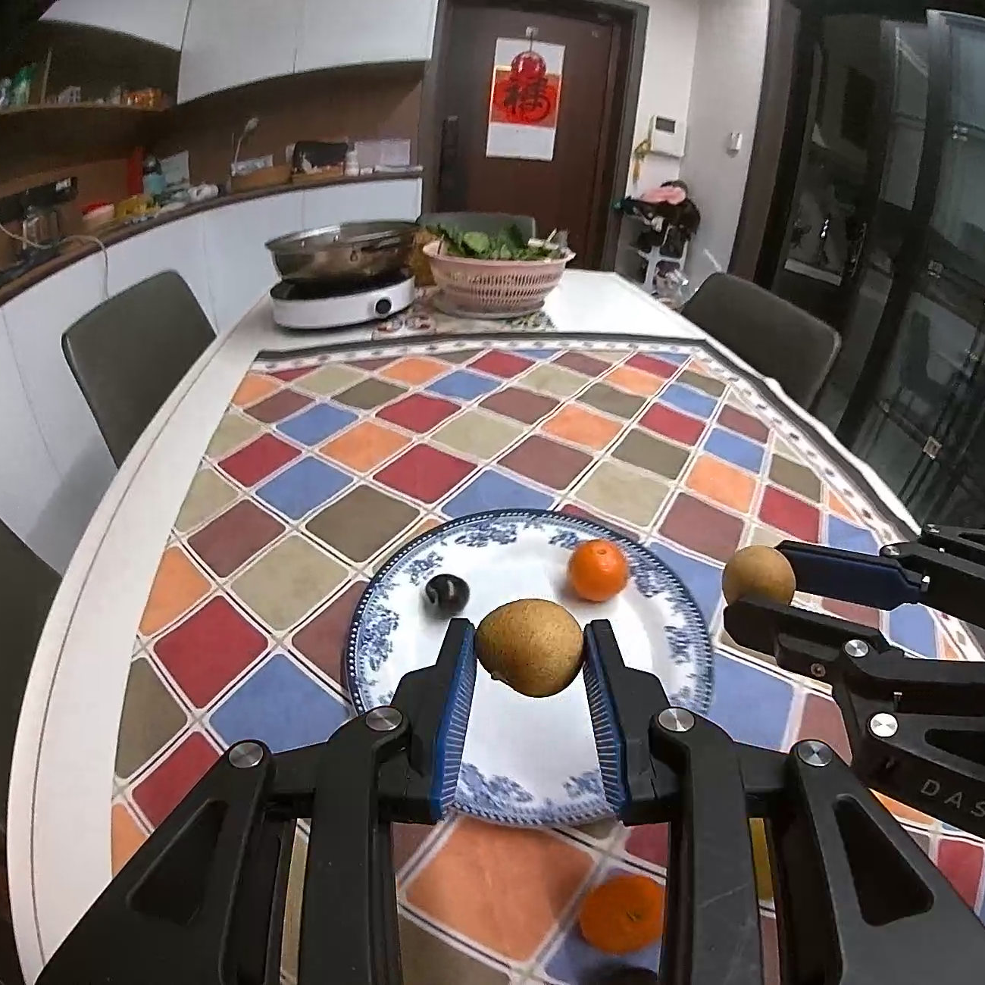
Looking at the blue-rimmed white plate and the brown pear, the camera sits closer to the brown pear.
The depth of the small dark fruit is eleven inches.
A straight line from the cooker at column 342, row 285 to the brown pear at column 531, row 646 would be twenty-seven inches long.
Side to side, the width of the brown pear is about one inch.
